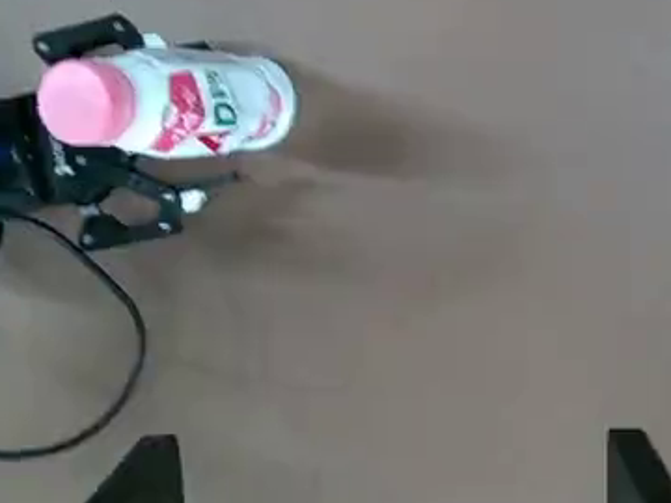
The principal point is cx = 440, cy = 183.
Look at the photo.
If the gripper had to move its fingertip point to the slim white plastic drink bottle, what x, y, z displacement in inches along the camera axes (x forward, y right, z down) would that be?
Answer: (7.5, -5.1, -3.7)
